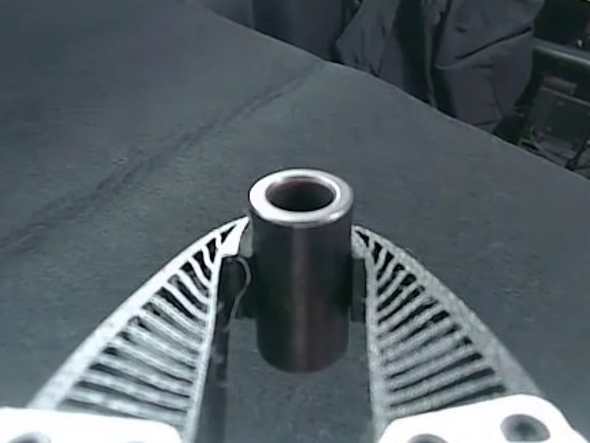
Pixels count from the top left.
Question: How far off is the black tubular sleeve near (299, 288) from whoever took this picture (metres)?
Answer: Close to 0.118 metres.

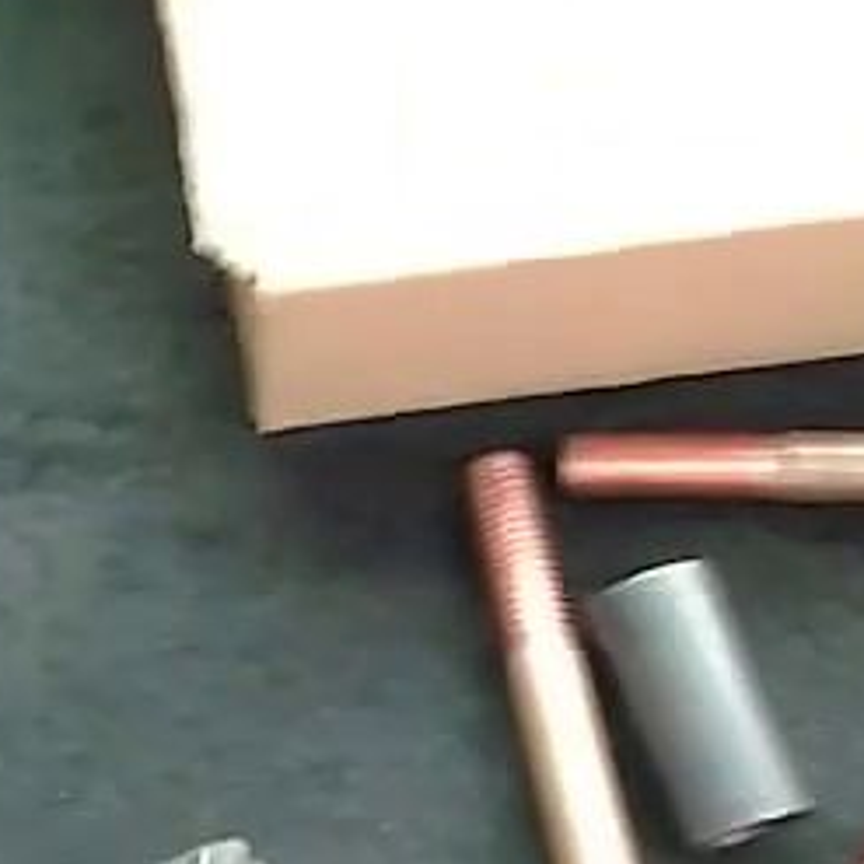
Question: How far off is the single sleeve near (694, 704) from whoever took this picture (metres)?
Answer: Close to 0.202 metres.

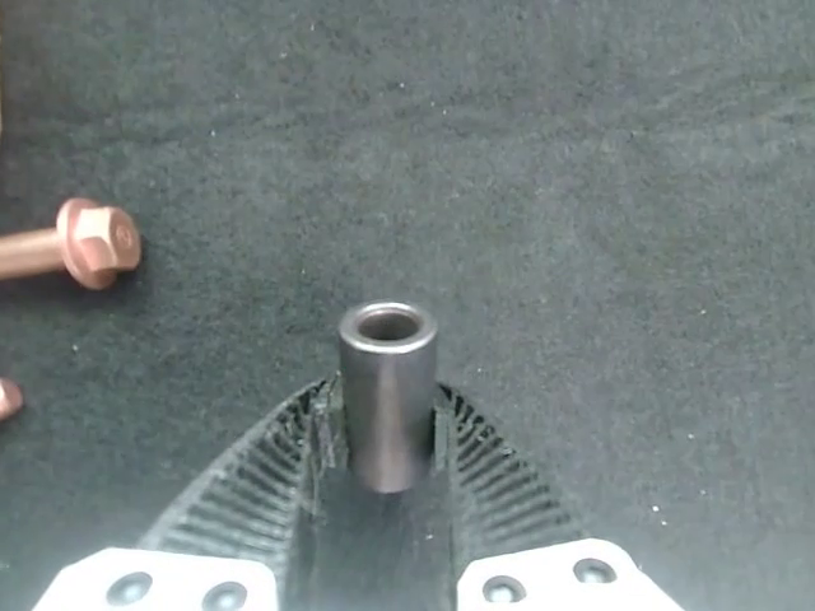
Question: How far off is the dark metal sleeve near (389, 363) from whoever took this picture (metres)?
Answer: Close to 0.107 metres.

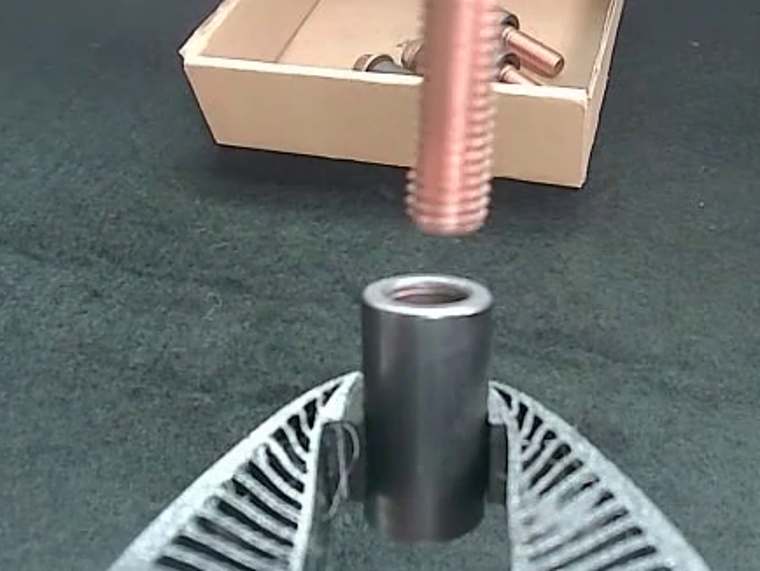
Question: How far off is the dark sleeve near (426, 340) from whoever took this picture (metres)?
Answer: Close to 0.112 metres.

